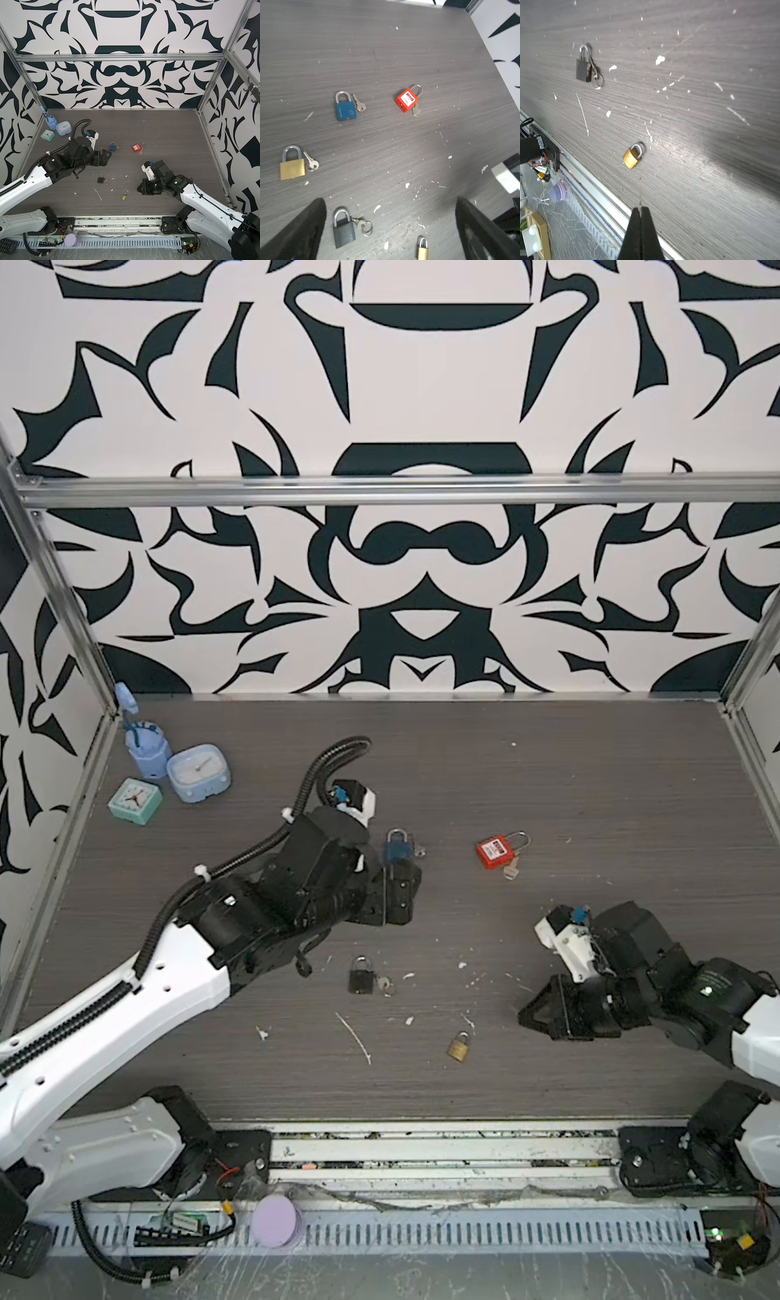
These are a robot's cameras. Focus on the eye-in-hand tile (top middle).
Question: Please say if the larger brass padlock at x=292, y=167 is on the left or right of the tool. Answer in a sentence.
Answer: Pretty sure it's left.

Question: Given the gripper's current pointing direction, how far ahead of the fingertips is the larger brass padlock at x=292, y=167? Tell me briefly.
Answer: The larger brass padlock at x=292, y=167: 13.1 centimetres.

